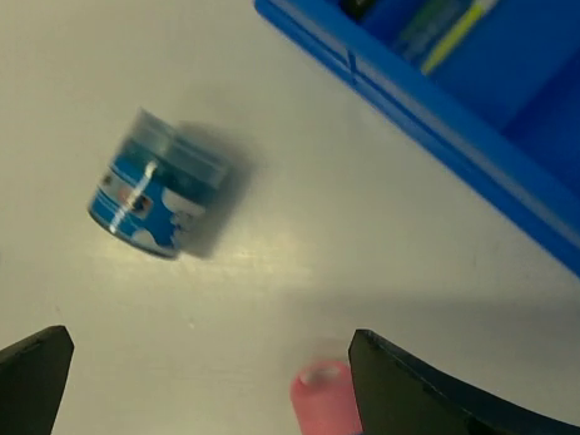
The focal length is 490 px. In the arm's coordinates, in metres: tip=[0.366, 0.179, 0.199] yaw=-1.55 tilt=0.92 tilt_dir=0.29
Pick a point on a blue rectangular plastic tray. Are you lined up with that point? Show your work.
Blue rectangular plastic tray: pixel (517, 110)
Spot straight below the gripper: (308, 308)
Gap right in the picture ≈ 0.117 m
Gap up in the picture ≈ 0.114 m
Picture right, in the arm's axes = (cos(yaw), sin(yaw)) = (cos(-1.55), sin(-1.55)) = (0.021, -1.000)
Picture up, in the arm's axes = (-sin(yaw), cos(yaw)) = (1.000, 0.021)
Move = gap right × picture right + gap up × picture up = 0.117 × (0.021, -1.000) + 0.114 × (1.000, 0.021) = (0.116, -0.115) m
Target = tip + move = (0.366, 0.179) + (0.116, -0.115) = (0.482, 0.064) m
Distance to move = √(0.116² + (-0.115)²) = 0.163 m
Lined up (within 0.02 m)? 0.163 ≥ 0.02, so no
